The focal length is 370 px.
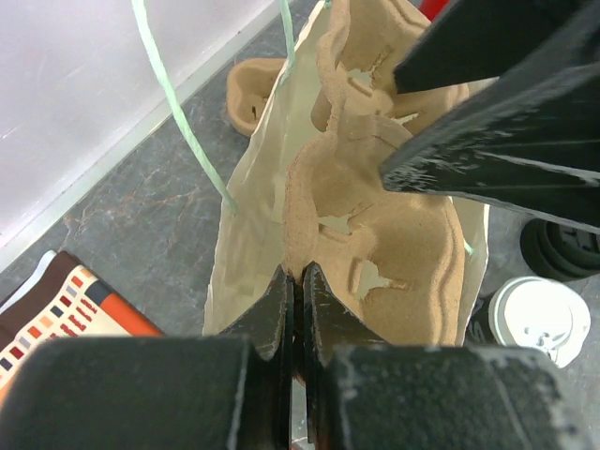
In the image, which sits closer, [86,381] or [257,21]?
[86,381]

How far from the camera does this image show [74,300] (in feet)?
1.34

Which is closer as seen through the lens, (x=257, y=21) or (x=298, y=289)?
(x=298, y=289)

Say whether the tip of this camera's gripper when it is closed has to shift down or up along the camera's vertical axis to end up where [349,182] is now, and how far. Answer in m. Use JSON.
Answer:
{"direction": "up", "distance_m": 0.039}

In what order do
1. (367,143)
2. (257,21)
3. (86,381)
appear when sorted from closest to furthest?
(86,381) → (367,143) → (257,21)

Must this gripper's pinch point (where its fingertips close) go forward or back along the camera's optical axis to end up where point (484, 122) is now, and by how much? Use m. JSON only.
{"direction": "back", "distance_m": 0.048}

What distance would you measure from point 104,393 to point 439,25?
0.546 ft

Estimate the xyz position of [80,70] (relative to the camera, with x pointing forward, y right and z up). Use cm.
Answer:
(38.0, -23.5, 16.3)

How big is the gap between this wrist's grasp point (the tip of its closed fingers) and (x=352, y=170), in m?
0.05

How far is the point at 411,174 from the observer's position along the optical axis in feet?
0.44

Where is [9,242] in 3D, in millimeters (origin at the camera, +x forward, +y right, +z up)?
(428, -348, -19)

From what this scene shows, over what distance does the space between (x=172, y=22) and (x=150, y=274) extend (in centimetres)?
30.4

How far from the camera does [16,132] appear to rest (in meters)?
0.36

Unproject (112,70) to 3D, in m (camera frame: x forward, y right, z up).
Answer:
(0.412, -0.219, 0.176)

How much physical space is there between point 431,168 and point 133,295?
0.39 metres

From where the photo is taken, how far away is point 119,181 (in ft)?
1.50

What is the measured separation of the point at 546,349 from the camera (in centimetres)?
34.2

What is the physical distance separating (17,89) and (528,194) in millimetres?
421

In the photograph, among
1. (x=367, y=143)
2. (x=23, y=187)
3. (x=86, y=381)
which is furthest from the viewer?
(x=23, y=187)

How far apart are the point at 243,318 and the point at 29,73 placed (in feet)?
1.25

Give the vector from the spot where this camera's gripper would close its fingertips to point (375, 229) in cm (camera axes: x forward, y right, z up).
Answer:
(4.5, 3.9, 1.7)

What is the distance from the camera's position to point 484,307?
1.269 ft

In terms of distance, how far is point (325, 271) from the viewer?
0.18m

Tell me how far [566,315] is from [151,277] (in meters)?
0.44

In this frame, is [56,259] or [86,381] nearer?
[86,381]

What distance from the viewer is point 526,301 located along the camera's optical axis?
0.35m

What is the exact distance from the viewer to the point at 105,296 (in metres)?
0.41
